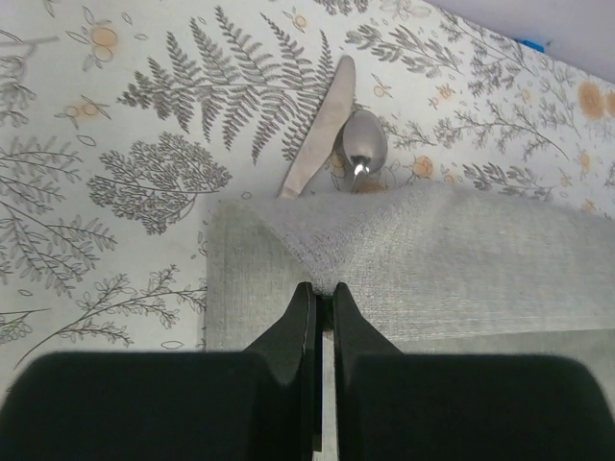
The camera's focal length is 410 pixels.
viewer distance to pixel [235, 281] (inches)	9.8
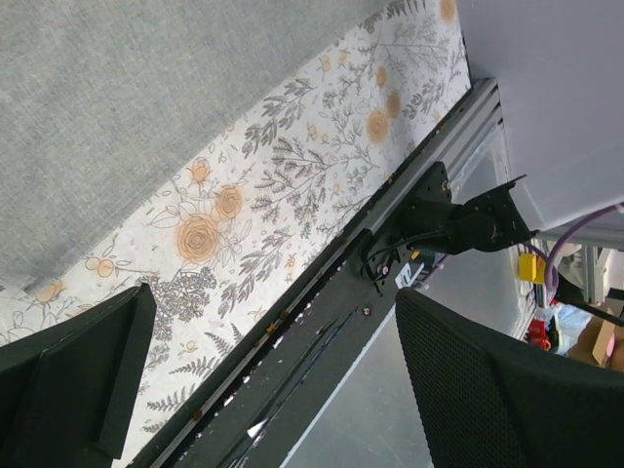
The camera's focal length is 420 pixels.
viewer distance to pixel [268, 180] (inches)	15.2
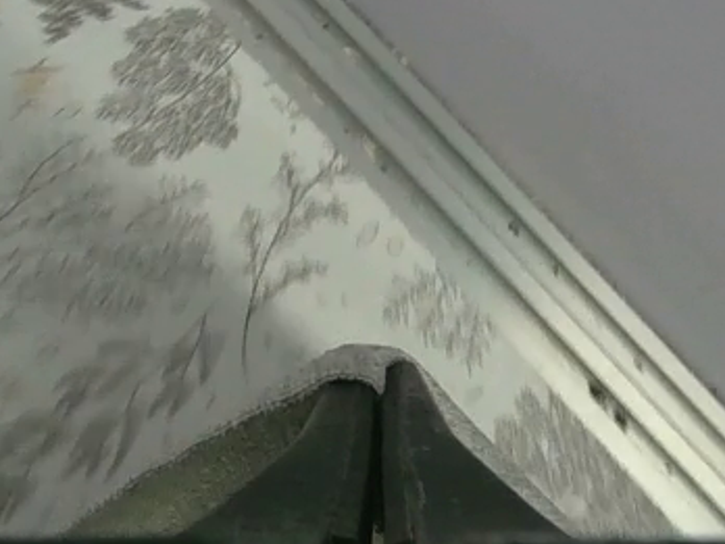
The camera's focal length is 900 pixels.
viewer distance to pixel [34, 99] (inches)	13.1
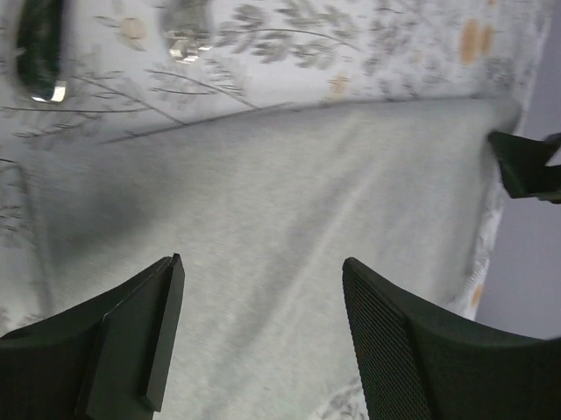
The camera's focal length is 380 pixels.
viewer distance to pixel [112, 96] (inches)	5.5
